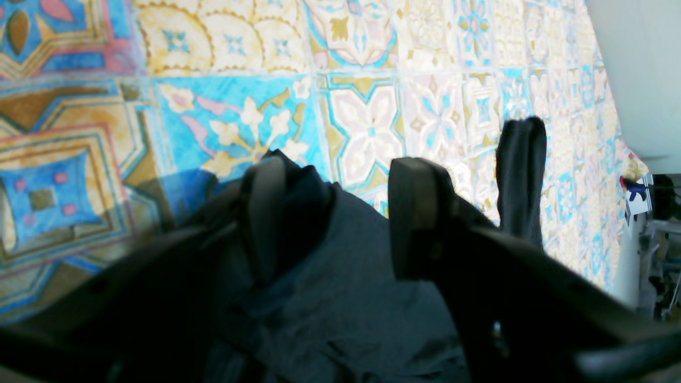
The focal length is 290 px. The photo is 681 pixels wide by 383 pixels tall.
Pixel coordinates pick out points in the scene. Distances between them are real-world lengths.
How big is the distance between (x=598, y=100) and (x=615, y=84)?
13.7 cm

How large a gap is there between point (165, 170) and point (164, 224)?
0.025 meters

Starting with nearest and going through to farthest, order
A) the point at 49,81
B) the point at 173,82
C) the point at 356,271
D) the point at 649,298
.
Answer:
1. the point at 49,81
2. the point at 173,82
3. the point at 356,271
4. the point at 649,298

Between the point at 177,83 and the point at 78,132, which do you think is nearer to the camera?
the point at 78,132

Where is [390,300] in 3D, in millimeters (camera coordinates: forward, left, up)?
(189, -29, -69)

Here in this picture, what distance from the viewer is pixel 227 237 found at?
0.267 ft

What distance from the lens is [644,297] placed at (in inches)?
41.18

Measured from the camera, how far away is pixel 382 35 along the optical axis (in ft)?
0.738

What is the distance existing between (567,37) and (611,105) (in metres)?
0.356

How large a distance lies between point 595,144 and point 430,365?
666 mm

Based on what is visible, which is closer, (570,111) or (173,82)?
(173,82)

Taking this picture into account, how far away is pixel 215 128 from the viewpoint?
14.9 centimetres

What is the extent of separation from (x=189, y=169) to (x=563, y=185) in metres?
0.573

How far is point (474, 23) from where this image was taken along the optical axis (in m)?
0.311

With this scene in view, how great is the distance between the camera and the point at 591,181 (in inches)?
23.98

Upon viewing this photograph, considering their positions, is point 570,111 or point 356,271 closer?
point 356,271

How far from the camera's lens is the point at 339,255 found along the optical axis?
16.4 centimetres

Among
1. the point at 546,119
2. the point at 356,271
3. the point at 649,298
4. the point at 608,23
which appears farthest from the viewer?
the point at 649,298

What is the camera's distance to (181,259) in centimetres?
6.8

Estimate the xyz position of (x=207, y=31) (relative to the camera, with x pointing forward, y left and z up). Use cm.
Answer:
(14.7, 7.1, 8.4)

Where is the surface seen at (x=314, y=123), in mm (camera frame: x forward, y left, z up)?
(187, 20, 46)

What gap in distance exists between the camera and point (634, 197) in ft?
2.924

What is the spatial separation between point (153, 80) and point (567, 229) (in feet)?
2.047
